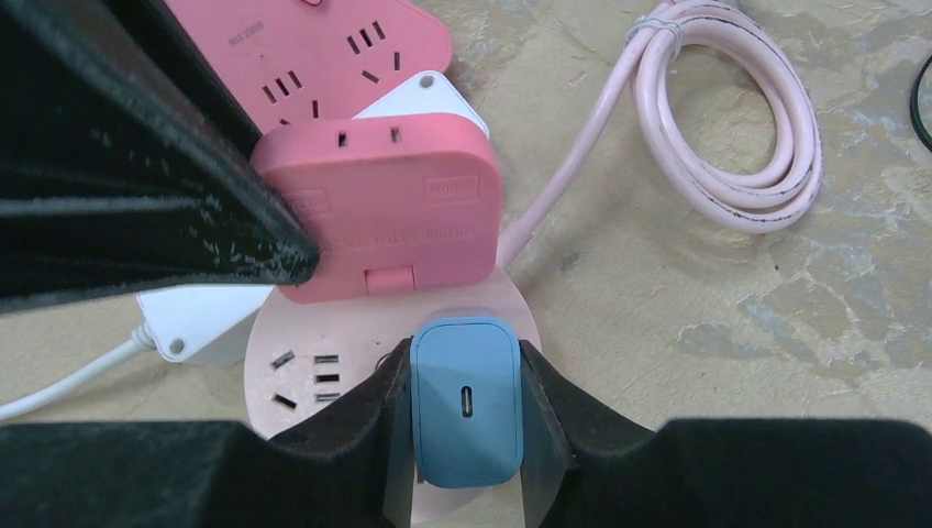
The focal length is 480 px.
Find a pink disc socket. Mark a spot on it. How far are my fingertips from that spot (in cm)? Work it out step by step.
Where the fingertips would meet: at (468, 355), depth: about 14.8 cm
Pink disc socket: at (330, 330), depth: about 15.8 cm
Ahead = object depth - fingertip depth = 15.8 - 14.8 = 1.0 cm
Right of the fingertips: about -4.6 cm
Down from the fingertips: about -0.6 cm
Distance = sqrt(ahead^2 + right^2 + down^2) = sqrt(1.0^2 + (-4.6)^2 + (-0.6)^2) = 4.7 cm
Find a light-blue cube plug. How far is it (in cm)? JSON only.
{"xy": [466, 413], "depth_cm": 11.9}
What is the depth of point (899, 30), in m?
0.210
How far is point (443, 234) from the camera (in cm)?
13.1
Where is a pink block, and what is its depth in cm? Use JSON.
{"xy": [379, 209], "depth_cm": 12.1}
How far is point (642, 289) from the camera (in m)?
0.195
